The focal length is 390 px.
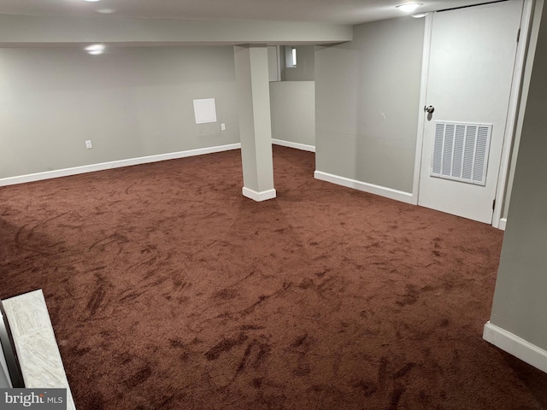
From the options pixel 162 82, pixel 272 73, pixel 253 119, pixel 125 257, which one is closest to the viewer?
pixel 125 257

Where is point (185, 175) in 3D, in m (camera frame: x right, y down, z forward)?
(-1.39, -0.47, 6.16)

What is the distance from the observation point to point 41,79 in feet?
19.3

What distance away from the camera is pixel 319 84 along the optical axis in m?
5.32

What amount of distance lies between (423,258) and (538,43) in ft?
6.26

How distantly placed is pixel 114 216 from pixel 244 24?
2570 mm

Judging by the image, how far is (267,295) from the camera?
2812mm

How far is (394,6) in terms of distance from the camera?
338 cm

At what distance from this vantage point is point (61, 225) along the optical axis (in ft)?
14.1

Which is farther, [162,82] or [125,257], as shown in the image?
[162,82]

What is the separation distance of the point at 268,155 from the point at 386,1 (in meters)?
2.18

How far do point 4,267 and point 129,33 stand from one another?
2307mm

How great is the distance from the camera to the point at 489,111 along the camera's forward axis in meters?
3.64

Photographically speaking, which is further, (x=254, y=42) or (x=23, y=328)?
(x=254, y=42)

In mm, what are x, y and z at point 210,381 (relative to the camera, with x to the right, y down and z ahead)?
(-333, 936, 2064)

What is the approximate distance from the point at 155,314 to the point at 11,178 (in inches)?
189

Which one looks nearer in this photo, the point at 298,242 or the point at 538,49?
the point at 538,49

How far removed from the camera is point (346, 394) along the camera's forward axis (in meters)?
1.94

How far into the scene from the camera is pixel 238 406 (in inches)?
75.0

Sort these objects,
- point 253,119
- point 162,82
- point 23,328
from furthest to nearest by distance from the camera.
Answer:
point 162,82 → point 253,119 → point 23,328

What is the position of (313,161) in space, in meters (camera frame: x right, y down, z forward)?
(0.69, -0.75, 6.80)

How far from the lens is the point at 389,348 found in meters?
2.24

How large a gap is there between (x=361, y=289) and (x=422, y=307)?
436 mm
